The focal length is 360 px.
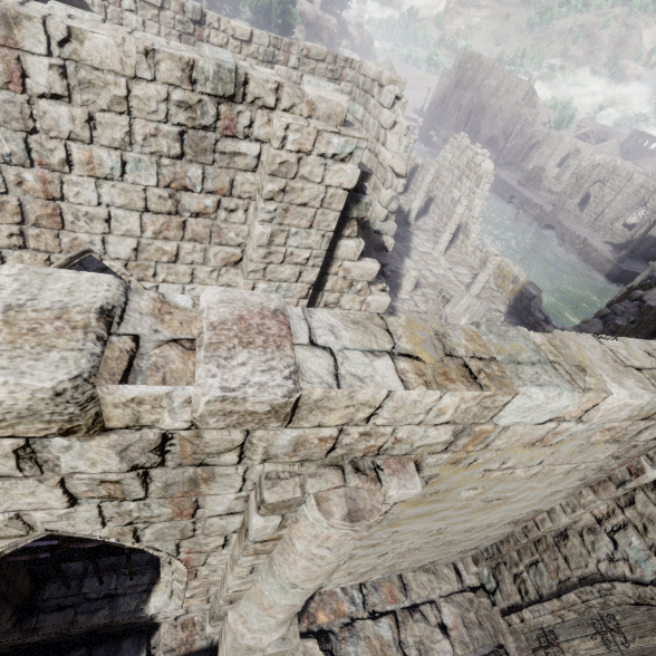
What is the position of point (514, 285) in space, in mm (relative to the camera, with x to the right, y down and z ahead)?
(9392, -2153, 17971)

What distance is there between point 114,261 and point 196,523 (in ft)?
14.0

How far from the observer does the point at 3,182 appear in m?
4.55

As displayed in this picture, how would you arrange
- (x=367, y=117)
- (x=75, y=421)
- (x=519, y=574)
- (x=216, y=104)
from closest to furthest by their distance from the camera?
(x=75, y=421)
(x=216, y=104)
(x=519, y=574)
(x=367, y=117)

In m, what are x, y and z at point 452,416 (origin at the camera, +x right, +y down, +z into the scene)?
(0.97, 0.69, 2.76)

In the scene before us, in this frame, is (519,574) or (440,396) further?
(519,574)

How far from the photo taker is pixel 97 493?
243 centimetres

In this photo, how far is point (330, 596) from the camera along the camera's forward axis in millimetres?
6504

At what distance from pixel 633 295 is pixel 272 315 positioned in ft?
45.4

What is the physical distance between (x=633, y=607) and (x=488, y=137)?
270 feet

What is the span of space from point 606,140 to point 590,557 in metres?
101

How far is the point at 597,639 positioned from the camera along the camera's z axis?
5.70m

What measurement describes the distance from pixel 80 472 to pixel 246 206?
433cm

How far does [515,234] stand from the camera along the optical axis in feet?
129

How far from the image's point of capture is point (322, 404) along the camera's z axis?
2.25 metres

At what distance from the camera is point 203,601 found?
5133mm

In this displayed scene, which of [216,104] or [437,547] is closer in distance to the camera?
[216,104]

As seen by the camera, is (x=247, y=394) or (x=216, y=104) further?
(x=216, y=104)

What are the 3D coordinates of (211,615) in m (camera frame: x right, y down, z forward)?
(-1.73, 4.26, 5.22)

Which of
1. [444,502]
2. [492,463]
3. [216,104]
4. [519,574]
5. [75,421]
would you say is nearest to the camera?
[75,421]

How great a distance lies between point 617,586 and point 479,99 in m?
78.8

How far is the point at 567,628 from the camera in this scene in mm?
6146

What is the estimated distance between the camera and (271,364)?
83.2 inches
